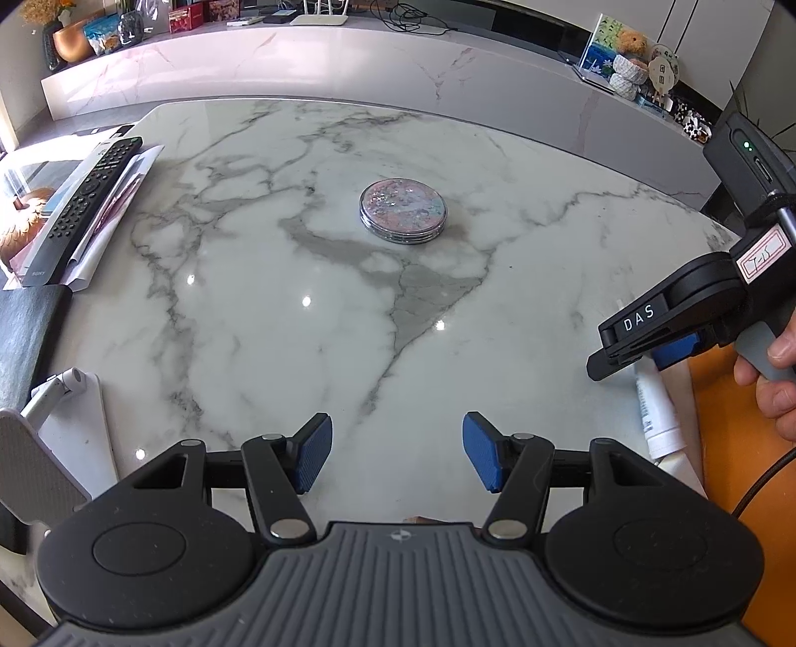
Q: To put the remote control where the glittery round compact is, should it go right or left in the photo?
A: Right.
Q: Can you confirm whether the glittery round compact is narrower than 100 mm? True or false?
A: True.
